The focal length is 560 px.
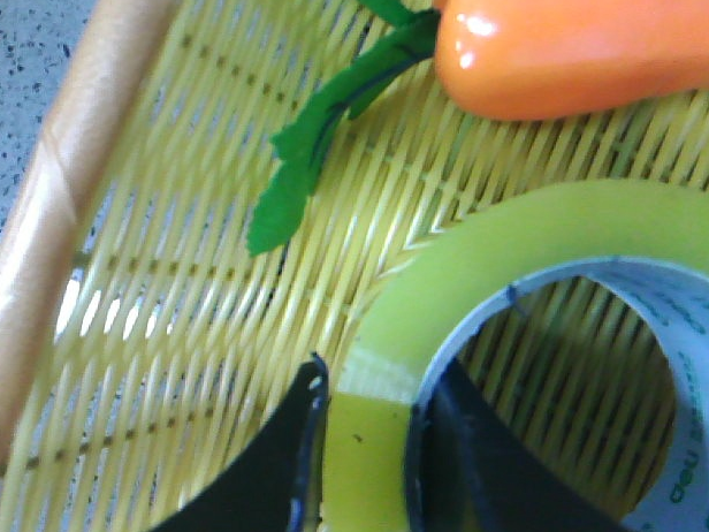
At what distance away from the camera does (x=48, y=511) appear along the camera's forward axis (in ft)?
0.39

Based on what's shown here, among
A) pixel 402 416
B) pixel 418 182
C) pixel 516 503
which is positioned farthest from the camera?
pixel 418 182

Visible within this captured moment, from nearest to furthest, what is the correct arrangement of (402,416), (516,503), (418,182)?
(516,503), (402,416), (418,182)

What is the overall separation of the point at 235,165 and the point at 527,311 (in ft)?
0.30

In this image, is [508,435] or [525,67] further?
[525,67]

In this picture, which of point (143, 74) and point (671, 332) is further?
point (671, 332)

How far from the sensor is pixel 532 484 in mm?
74

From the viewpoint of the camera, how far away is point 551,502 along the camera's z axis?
2.77 inches

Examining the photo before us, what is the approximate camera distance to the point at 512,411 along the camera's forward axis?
0.16 meters

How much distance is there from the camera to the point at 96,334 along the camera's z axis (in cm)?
11.5

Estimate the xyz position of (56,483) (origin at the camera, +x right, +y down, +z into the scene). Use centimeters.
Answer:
(-6.0, 4.4, 11.8)

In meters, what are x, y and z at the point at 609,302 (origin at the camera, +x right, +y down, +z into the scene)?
(0.073, 0.010, 0.161)

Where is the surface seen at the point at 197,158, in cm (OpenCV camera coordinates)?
(-3.4, -2.3, 12.1)

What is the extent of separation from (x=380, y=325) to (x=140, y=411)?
71 mm

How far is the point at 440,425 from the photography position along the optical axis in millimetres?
90

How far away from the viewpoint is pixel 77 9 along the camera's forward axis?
0.554 ft

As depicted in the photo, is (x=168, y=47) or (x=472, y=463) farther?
(x=168, y=47)

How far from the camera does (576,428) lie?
0.525 ft

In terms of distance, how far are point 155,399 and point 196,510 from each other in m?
0.07

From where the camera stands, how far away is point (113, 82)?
3.97 inches

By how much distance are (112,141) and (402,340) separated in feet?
0.21

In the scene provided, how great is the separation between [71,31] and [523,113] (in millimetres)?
133

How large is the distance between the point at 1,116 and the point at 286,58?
9.5 centimetres
